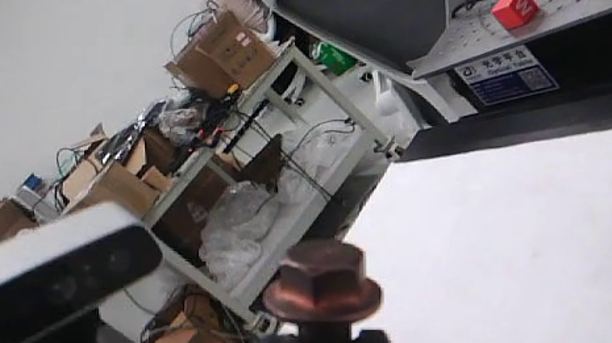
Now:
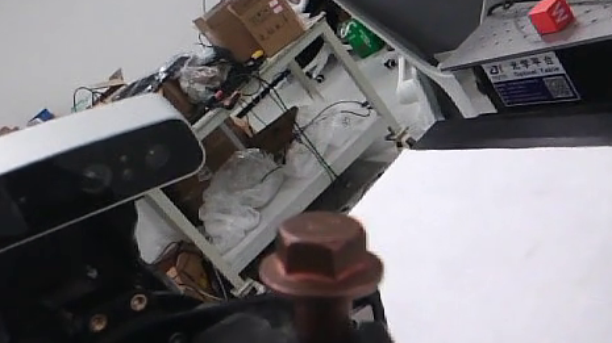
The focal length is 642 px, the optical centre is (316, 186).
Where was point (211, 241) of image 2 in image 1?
[215, 280]
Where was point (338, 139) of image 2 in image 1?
[327, 160]
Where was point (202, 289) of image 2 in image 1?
[214, 329]
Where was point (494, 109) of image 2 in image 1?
[474, 110]
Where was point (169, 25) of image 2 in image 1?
[141, 73]
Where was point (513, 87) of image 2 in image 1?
[490, 85]
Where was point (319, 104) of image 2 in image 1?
[302, 128]
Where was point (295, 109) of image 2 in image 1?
[279, 136]
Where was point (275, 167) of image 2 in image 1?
[268, 197]
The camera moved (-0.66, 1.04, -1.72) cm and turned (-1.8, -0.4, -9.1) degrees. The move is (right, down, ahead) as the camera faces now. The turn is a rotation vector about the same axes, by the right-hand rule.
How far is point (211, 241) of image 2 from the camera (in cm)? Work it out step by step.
Match in image 1: (215, 280)
Lens distortion: small
With the camera's turn undone = (215, 280) rotated by (1.8, 0.4, 9.1) degrees = (208, 243)
Parallax in x = 208 - 211 = -3 px, too small to triangulate
Depth by eye: about 263.3 cm
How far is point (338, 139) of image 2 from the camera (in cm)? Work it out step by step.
Match in image 1: (327, 160)
Lens distortion: small
With the camera's turn undone = (327, 160) rotated by (1.8, 0.4, 9.1) degrees = (337, 142)
Parallax in y = 142 - 139 = 3 px, too small to triangulate
Depth by eye: about 271.9 cm
